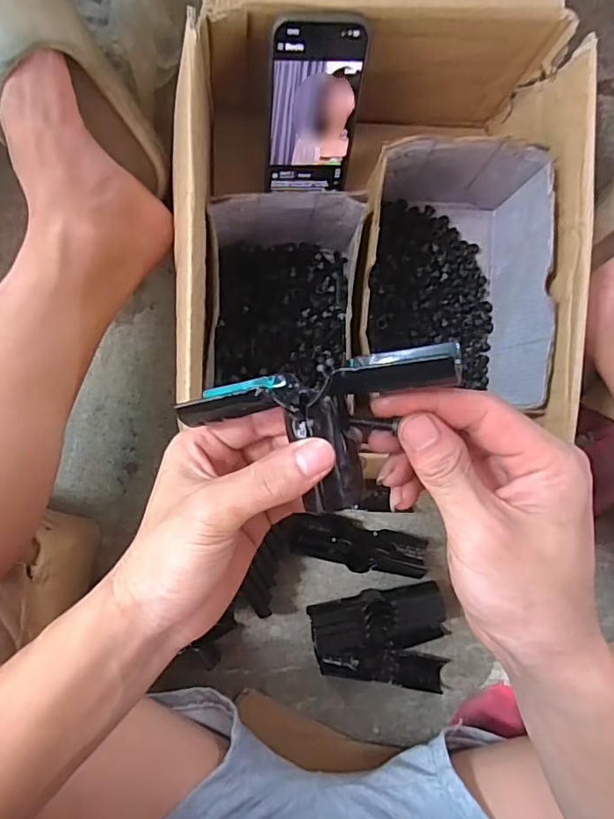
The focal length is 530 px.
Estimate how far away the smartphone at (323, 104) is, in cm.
42.8
